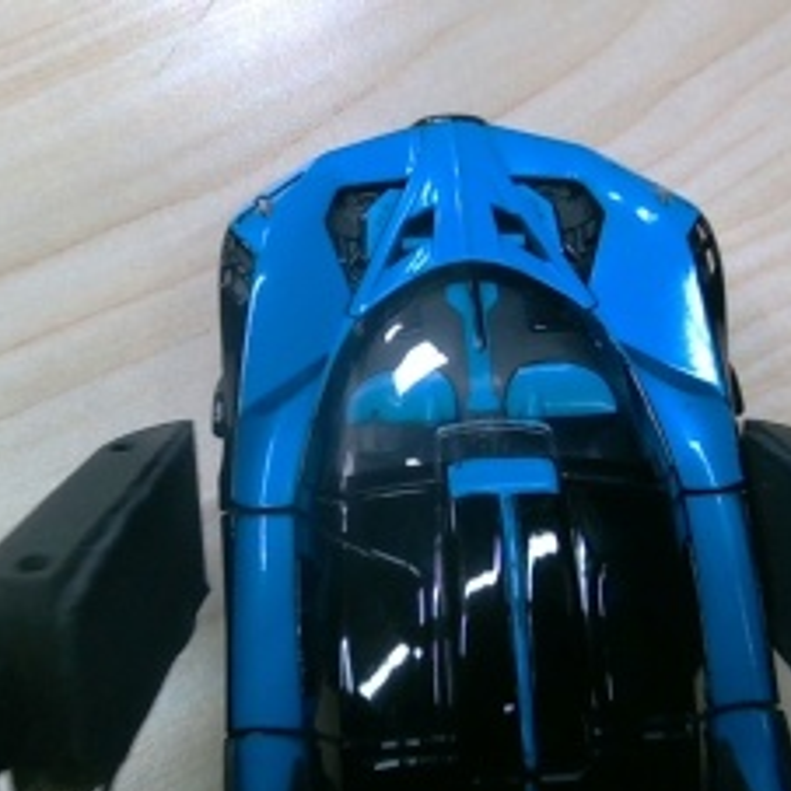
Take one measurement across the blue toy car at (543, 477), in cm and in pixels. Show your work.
Real span ≈ 5.4 cm
Edges: (221, 489), (738, 471)
Span in the image = √((738 - 221)² + (489 - 471)²) = 517 px
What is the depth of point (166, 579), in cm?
8.2
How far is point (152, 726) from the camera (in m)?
0.10
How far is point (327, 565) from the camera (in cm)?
7.6
